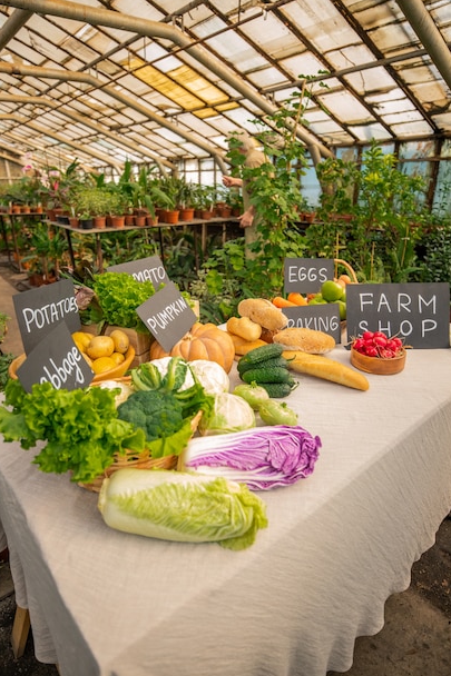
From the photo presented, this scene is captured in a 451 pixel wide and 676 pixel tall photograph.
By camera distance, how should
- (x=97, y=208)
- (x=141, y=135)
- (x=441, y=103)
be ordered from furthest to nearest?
(x=141, y=135) → (x=441, y=103) → (x=97, y=208)

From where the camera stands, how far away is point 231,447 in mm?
869

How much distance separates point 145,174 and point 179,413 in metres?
4.81

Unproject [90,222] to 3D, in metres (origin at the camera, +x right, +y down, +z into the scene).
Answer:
(-1.52, -1.30, 4.42)

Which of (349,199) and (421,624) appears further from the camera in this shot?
(349,199)

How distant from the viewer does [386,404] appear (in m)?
1.26

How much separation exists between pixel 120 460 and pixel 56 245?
5646 millimetres

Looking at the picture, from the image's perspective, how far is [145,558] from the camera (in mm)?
728

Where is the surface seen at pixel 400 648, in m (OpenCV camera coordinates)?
(0.61, 1.09, 1.36)

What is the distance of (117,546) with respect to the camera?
0.75 meters

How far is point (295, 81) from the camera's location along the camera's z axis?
6.29 metres

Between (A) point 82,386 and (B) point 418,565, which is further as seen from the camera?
(B) point 418,565

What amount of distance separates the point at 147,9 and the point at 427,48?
406 cm

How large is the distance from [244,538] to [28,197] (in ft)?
28.6

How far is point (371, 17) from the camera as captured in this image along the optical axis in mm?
4604

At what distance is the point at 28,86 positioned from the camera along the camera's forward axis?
35.4 feet

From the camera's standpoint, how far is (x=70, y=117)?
11849mm

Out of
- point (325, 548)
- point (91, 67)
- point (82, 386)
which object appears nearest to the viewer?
point (325, 548)

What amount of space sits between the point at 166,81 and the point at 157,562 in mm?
9080

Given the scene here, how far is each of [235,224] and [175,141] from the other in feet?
20.7

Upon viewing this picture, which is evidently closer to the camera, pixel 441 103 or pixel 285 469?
pixel 285 469

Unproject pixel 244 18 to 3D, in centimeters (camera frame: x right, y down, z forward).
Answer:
(26, -437, 533)

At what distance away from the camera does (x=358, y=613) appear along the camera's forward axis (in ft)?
3.39
